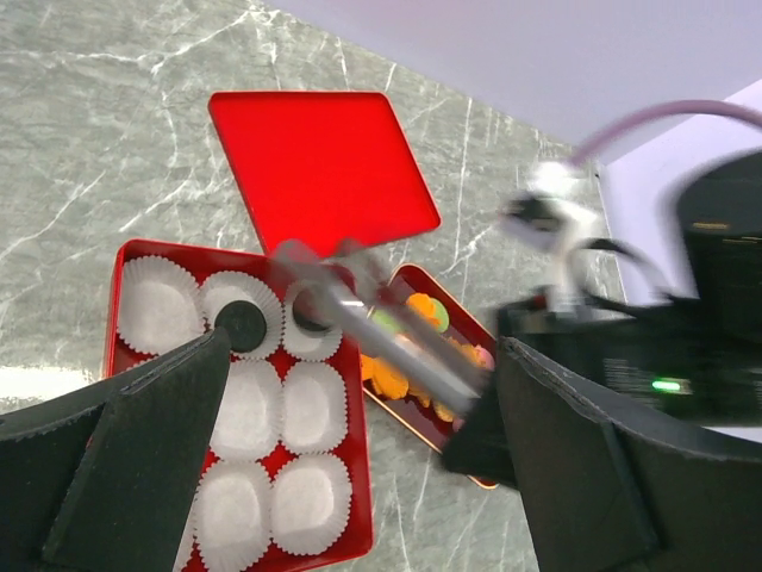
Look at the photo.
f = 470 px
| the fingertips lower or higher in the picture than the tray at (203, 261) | lower |
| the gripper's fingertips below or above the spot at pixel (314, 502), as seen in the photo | above |
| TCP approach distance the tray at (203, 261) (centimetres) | 18.5 |
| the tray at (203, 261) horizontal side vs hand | left |
